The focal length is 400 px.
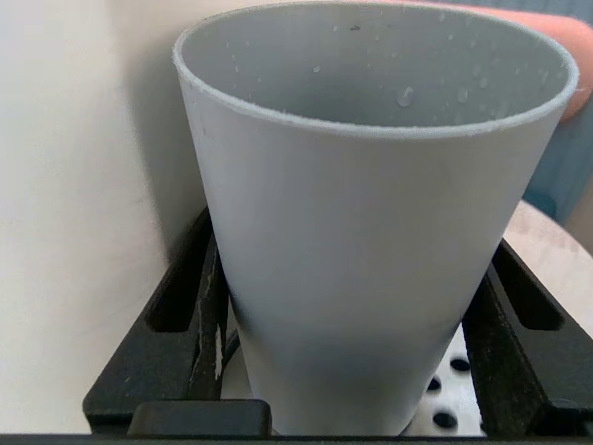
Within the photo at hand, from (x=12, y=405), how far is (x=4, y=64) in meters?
0.128

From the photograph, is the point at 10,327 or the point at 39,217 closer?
the point at 39,217

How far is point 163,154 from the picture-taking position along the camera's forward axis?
4.06 inches

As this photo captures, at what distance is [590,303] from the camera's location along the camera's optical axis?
0.258 metres

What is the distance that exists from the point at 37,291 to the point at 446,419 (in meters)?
0.146

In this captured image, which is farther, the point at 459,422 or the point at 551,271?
the point at 551,271

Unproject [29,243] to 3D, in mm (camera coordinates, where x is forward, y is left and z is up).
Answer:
(105, 70, -5)

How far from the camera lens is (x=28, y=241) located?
0.344 ft

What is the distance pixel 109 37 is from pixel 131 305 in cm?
7.6

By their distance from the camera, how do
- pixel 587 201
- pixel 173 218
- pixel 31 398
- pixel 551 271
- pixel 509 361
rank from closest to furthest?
pixel 509 361 < pixel 173 218 < pixel 31 398 < pixel 551 271 < pixel 587 201

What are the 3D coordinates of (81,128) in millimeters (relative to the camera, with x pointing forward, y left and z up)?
(91, 48, 21)

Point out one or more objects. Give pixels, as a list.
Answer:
- cup (362, 235)

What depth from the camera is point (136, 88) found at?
0.297 ft

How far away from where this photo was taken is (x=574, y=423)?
70 mm

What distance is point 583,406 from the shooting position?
68 mm

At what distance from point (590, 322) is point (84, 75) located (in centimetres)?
29.3

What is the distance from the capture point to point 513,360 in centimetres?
8.1

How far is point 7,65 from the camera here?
81mm
